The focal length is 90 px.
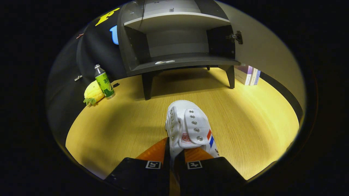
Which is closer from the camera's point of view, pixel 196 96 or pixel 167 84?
pixel 196 96

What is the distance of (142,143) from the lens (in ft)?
0.536

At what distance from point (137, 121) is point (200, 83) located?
27.4cm

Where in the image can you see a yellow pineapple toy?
[93,93]

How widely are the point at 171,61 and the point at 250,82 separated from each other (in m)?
0.347

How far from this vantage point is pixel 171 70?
521 mm

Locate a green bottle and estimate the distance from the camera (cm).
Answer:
(104, 81), 30.7 cm

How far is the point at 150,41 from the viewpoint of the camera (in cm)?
38.0

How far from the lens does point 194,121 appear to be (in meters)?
0.123

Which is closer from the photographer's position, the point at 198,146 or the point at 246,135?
the point at 198,146

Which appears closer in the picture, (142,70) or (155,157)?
(155,157)

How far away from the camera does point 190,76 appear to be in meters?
0.406

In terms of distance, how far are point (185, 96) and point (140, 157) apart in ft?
0.776

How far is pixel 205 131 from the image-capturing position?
11.3 cm

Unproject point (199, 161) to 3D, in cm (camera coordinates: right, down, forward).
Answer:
(2.3, 6.8, 6.7)

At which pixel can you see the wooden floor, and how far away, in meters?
[245, 120], 0.171 meters

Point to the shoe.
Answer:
(188, 127)

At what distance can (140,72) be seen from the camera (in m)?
0.224

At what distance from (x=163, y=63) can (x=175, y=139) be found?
0.727 feet

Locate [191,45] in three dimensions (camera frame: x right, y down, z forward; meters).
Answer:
(0.085, -0.373, 0.410)

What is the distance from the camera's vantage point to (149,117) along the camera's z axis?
225mm
